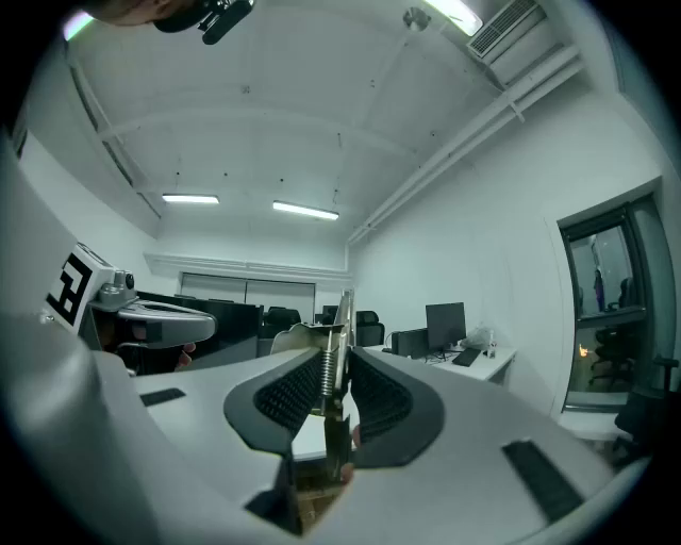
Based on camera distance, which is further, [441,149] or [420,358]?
[441,149]

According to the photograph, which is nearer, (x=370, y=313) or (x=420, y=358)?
(x=420, y=358)

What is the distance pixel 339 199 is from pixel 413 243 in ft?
5.834

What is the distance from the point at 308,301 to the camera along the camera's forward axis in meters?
4.197

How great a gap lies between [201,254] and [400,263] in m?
4.462

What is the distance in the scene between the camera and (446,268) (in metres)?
1.899

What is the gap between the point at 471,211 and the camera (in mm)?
1556

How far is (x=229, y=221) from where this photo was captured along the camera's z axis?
348.3cm

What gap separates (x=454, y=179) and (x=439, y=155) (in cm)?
49.0

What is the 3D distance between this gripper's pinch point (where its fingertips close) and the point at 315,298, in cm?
424.2

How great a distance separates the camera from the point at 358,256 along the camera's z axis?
4.443 meters

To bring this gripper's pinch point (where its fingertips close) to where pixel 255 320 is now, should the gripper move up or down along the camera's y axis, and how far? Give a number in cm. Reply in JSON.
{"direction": "down", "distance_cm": 23.8}

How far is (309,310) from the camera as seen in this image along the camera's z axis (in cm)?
415.2

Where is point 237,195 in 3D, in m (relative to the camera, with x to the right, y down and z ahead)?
(-2.231, -1.595, 2.914)

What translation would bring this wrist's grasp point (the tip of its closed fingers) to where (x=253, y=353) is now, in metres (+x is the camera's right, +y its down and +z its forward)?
(-0.494, 0.430, 0.680)

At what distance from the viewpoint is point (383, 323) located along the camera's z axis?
3.062 m

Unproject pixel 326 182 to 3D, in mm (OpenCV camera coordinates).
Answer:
(-292, -1640, 2797)

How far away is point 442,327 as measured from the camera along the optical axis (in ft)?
3.982

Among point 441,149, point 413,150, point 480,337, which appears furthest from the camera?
point 413,150

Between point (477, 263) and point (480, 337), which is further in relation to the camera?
point (477, 263)

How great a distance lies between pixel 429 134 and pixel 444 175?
0.634 meters

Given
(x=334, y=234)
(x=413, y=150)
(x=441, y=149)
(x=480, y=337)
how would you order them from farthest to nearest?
(x=334, y=234)
(x=413, y=150)
(x=441, y=149)
(x=480, y=337)

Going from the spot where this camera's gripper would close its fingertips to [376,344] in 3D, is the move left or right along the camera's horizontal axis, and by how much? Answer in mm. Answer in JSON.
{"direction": "right", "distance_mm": 434}

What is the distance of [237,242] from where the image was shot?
3.497m

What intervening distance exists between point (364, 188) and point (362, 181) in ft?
0.648

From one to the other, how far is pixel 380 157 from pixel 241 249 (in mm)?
3572

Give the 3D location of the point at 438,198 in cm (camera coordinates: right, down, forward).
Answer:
(143.2, -104.5, 203.5)
